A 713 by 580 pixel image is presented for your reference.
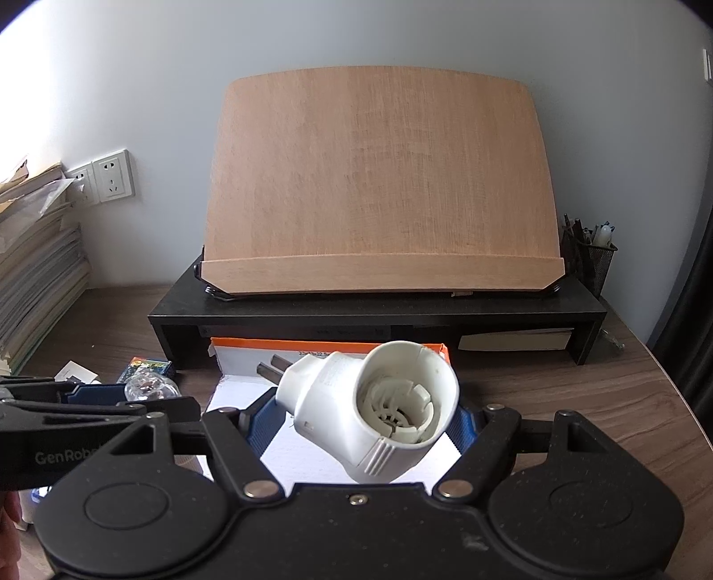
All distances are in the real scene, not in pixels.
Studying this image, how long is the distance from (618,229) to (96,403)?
72.4 cm

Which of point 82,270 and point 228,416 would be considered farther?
point 82,270

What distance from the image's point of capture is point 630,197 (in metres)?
0.418

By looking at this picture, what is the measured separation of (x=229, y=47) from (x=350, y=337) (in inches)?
16.68

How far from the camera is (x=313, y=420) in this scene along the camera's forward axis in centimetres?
11.0

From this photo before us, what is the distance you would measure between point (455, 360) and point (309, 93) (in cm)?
34.5

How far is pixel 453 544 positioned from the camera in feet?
0.138

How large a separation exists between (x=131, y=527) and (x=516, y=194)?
15.28 inches

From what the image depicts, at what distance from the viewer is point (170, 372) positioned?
32.4 cm

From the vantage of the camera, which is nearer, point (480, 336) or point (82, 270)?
point (480, 336)

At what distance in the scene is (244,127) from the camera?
0.325 metres

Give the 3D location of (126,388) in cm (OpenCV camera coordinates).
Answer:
(-13.9, 4.5, 16.0)

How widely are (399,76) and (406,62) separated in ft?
0.182

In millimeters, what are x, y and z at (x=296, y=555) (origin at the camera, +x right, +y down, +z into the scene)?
(-10, 37, 41)

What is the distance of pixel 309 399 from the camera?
11.1cm

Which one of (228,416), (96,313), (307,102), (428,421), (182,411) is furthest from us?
(96,313)

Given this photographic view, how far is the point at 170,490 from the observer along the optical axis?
50 millimetres

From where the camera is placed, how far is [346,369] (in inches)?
4.58

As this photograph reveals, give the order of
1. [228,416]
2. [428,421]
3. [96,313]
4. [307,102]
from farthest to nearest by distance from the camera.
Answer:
[96,313] → [307,102] → [428,421] → [228,416]

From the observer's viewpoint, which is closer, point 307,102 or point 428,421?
point 428,421

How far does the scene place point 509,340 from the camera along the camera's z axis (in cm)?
33.7

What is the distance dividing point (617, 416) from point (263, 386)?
1.234 ft

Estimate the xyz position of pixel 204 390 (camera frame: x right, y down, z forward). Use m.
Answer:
(-0.162, 0.082, 0.317)
